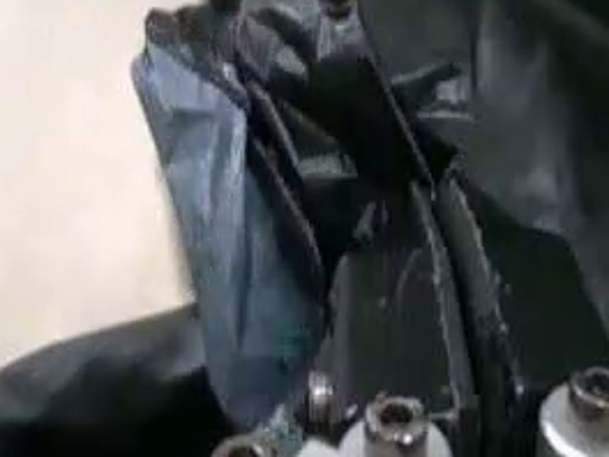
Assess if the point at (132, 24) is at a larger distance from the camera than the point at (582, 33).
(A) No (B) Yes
B
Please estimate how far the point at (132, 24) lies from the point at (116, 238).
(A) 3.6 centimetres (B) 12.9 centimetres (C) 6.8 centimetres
B
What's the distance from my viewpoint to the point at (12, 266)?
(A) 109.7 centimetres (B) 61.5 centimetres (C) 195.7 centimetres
B
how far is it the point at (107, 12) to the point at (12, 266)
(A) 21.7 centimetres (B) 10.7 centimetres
A
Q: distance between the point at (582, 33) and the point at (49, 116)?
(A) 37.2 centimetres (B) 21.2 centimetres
A
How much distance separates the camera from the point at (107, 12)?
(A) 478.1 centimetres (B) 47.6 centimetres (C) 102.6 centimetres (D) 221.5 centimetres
B
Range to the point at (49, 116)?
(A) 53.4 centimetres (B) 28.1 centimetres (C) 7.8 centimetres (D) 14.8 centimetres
A
